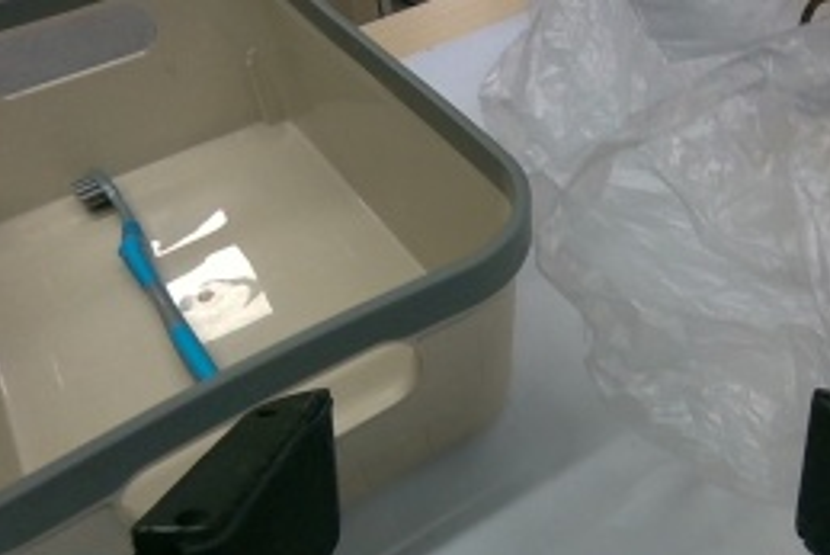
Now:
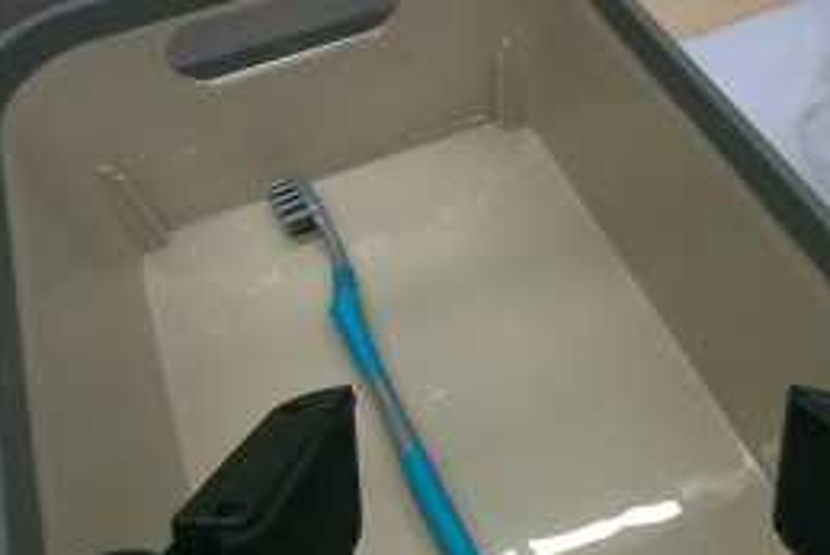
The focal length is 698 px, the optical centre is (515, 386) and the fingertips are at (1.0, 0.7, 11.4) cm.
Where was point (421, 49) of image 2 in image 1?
[186, 64]
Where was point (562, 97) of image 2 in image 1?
[313, 98]
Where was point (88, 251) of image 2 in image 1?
out of view
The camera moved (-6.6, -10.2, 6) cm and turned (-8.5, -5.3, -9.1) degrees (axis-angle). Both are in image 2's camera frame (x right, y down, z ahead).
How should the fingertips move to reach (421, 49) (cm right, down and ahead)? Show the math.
Match in image 1: (186, 64)
Lens distortion: small
Without the rotation = (186, 64) rotated by (8.5, 5.3, 9.1) degrees = (302, -104)
Shift in y = -104 - 49 = -153 px
Pixels from centre = -104 - 386 = -490 px
Depth = (focal length × move down - pixels from centre × move ahead) / shift = (698 × (-10.2) - (-490) × 6) / (-153) = (-7119.6 - (-2940)) / (-153) = -4179.6 / (-153) = 27.3 cm
Right of the camera = (x - centre x) × depth / focal length = (421 - 515) × 27.3 / 698 = -3.7 cm
Down from the camera = (y - centre y) × depth / focal length = (49 - 386) × 27.3 / 698 = -13.2 cm
Offset = (right, down, depth) - fingertips = (-3.7, -13.2, 27.3) - (1.0, 0.7, 11.4) = (-4.7, -13.9, 15.9) cm
Is that point where the fingertips would close? no
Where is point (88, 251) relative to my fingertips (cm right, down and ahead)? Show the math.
Match in image 1: out of view, so can't triangulate
Depth by eye ≈ 23.4 cm
Right of the camera ≈ -14.5 cm
Down from the camera ≈ -4.5 cm
Offset = (right, down, depth) - fingertips = (-14.5, -4.5, 23.4) - (1.0, 0.7, 11.4) = (-15.5, -5.2, 12.0) cm
Is that point where the fingertips would close? no
